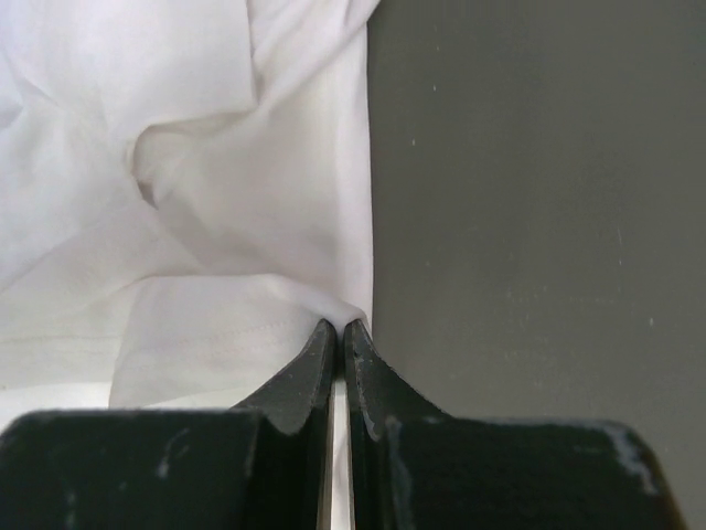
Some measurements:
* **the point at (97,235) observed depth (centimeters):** 19.4
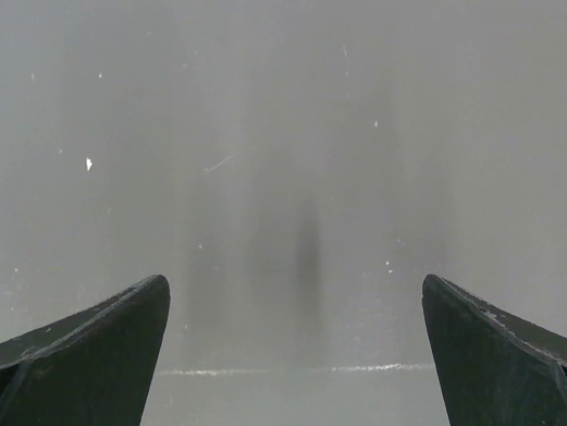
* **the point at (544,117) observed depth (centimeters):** 26.2
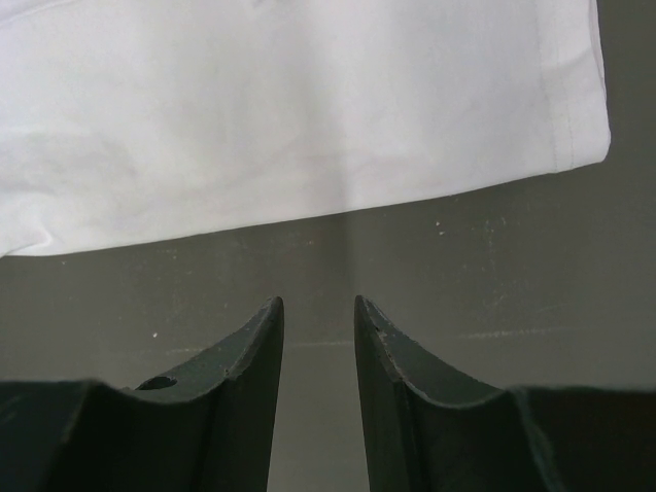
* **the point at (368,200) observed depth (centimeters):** 20.1
